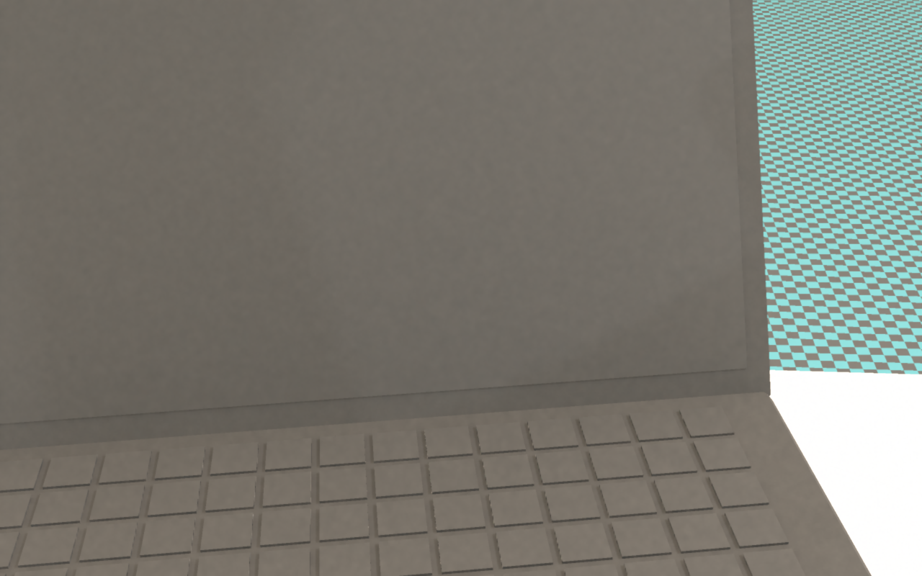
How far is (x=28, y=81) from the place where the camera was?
0.414 m

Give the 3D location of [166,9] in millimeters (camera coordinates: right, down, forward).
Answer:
(-105, -100, 416)

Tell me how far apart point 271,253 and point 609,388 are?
0.444 ft

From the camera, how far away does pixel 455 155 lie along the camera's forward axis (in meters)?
0.428

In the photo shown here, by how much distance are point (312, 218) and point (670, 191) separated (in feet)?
0.438

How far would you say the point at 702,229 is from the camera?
437 millimetres

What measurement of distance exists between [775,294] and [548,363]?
170.9 cm

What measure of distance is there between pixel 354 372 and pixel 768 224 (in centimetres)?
197.6

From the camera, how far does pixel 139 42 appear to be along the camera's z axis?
1.365 ft

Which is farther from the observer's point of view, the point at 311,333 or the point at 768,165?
the point at 768,165

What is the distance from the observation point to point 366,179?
42.5cm

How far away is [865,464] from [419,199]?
18.9 cm

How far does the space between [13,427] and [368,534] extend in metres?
0.142

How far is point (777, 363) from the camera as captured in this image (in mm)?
1875

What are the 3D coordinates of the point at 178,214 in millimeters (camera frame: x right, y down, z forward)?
(-102, -26, 421)

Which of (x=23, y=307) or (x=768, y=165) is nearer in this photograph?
(x=23, y=307)

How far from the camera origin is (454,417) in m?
0.432

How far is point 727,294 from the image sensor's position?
439 mm

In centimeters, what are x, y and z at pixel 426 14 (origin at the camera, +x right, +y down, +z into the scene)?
(-1.3, -10.0, 42.4)

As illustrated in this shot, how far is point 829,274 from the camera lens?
211.7 centimetres
